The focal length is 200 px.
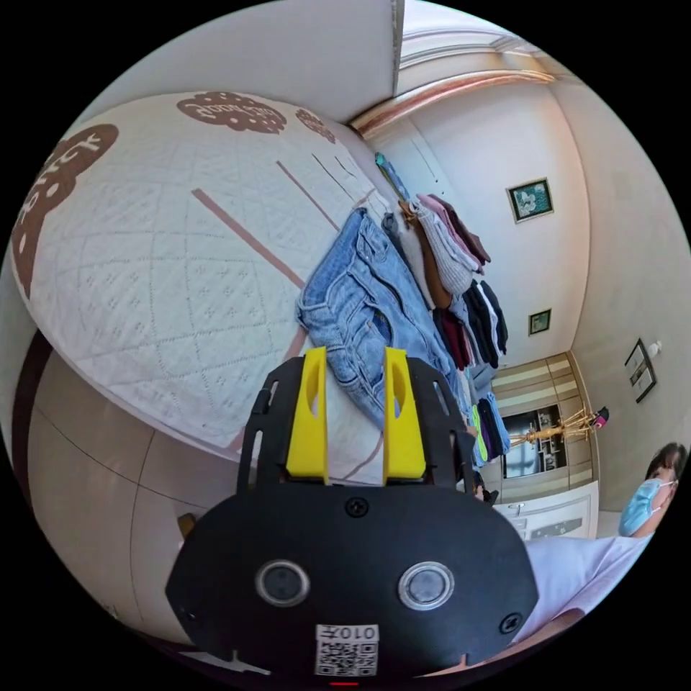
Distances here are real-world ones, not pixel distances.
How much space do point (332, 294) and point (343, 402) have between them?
6.16 inches

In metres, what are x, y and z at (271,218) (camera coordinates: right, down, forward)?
(-0.114, -0.201, 0.251)

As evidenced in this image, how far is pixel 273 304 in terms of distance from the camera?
0.23 meters

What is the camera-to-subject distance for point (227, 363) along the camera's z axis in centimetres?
17.2

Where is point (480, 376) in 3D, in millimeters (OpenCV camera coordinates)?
(3111, 543, 4068)

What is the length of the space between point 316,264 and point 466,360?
1.14 meters

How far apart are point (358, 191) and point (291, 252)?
1.986 feet

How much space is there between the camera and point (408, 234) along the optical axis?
0.66 meters

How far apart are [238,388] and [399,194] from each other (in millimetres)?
2427

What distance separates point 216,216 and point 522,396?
239.91 inches

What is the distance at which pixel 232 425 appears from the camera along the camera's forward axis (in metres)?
0.17

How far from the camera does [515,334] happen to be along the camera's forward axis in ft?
11.61

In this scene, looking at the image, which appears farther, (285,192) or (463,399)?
(463,399)

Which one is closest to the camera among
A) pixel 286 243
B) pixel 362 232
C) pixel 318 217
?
pixel 286 243

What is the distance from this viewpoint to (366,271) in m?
0.39

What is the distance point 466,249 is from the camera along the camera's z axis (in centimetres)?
64.8

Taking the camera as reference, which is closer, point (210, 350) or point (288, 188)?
point (210, 350)

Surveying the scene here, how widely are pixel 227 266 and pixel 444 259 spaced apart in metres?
0.76

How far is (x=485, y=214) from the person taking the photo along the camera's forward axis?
2001 mm

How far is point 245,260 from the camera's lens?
207mm

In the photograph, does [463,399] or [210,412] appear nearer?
[210,412]

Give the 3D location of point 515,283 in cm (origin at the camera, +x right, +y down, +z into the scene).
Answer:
(295.3, -121.1, 265.7)

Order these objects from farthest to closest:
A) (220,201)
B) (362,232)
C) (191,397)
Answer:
(362,232), (220,201), (191,397)
